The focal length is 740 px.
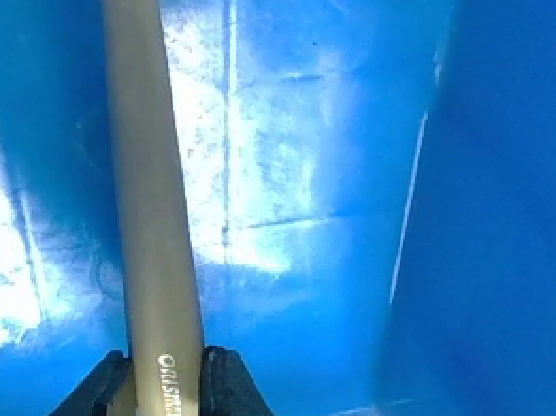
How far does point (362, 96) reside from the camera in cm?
15.1

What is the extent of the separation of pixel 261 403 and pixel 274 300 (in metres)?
0.07

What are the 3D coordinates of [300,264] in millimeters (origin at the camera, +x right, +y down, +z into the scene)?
(5, 13, 171)

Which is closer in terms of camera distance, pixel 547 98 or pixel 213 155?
pixel 547 98

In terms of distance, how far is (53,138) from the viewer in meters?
0.14

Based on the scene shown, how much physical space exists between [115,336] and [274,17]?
79mm

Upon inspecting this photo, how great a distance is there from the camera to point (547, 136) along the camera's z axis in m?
0.12

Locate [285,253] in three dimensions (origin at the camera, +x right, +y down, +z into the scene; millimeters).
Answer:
(1, 10, 167)

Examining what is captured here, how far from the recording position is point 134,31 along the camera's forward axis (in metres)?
0.12

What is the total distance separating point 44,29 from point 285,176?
2.23 inches

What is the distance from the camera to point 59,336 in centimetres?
16.2

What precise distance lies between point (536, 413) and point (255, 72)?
80 millimetres

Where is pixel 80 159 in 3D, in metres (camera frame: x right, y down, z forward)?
(-0.038, -0.009, 0.140)

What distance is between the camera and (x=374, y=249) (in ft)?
0.57

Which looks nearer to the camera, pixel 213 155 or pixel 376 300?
pixel 213 155

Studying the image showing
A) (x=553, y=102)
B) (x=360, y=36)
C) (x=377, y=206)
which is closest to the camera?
(x=553, y=102)

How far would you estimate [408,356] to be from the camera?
0.18 m

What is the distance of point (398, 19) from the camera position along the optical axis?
145 millimetres

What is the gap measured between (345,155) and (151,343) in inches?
2.26

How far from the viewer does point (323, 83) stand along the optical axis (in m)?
0.15

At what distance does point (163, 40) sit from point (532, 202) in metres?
0.07

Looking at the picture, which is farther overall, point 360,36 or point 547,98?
point 360,36

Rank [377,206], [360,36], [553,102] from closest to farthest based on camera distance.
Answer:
[553,102]
[360,36]
[377,206]
